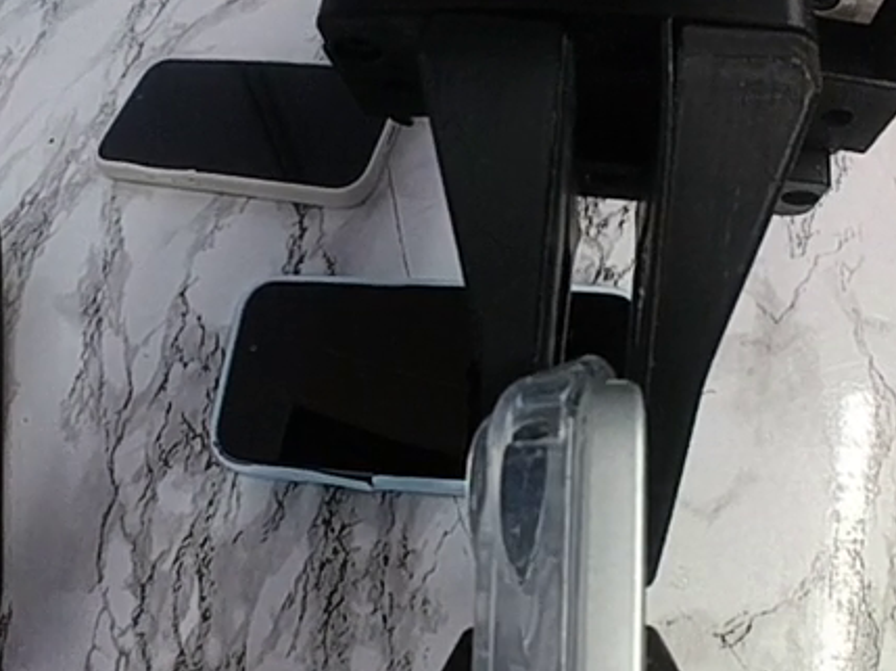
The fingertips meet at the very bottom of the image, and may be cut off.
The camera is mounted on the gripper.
Which vertical way does the arm shift, in its camera's picture, to aim straight at the phone at column 253, row 130?
Up.

What's the along-axis gap between the gripper tips and the phone at column 253, row 130?
23.2 centimeters.

